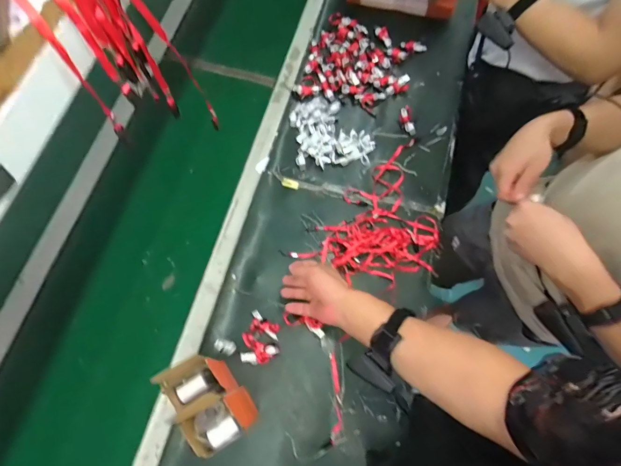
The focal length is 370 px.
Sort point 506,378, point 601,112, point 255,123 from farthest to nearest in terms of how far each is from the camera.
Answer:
point 255,123, point 601,112, point 506,378

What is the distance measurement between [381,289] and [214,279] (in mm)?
339

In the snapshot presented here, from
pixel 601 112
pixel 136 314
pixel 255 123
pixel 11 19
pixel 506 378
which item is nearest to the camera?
pixel 11 19

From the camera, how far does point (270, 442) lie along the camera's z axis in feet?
2.134

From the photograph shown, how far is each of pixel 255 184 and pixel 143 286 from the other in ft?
1.014

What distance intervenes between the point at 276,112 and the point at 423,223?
1.413ft

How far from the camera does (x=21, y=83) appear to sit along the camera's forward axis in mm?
248

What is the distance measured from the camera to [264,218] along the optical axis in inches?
30.44

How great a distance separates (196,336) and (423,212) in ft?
1.722

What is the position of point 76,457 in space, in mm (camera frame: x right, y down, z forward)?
(-409, 392, 641)

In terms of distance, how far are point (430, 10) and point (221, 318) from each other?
3.219ft

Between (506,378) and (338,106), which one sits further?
(338,106)

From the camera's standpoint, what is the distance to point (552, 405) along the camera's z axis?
30.4cm

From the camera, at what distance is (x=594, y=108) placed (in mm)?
615

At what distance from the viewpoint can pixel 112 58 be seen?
31.4 cm

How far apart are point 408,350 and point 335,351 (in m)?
0.251

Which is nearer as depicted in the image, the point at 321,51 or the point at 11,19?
the point at 11,19

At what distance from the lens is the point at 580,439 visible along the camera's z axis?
0.261 metres

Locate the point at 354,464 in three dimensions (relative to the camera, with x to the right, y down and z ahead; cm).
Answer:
(7.6, 39.9, 63.0)

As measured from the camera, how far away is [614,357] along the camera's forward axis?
448mm

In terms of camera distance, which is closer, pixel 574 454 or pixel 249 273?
pixel 574 454

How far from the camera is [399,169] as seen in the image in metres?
0.831

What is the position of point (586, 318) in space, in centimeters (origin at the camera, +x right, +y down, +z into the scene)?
(35.0, 10.8, 46.4)
